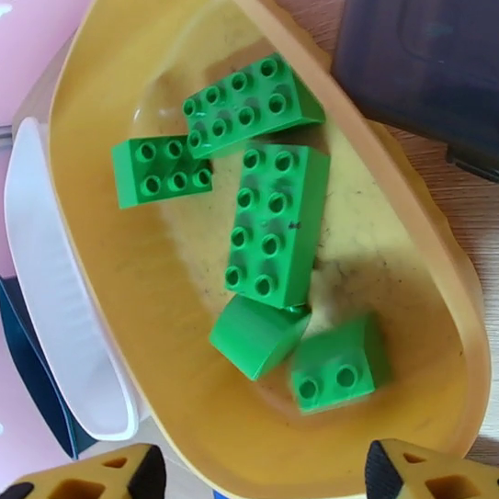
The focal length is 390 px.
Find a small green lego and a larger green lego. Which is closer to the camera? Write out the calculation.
Small green lego: pixel (156, 168), depth ≈ 17.6 cm
Larger green lego: pixel (276, 231), depth ≈ 15.2 cm
Comparison: 15.2 < 17.6
Closer: larger green lego
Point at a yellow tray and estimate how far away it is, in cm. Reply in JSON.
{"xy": [153, 42], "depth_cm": 19.1}
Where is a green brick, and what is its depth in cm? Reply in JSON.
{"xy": [264, 98], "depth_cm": 14.6}
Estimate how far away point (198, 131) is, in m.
0.17
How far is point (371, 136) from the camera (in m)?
0.08
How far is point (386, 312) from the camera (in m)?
0.16
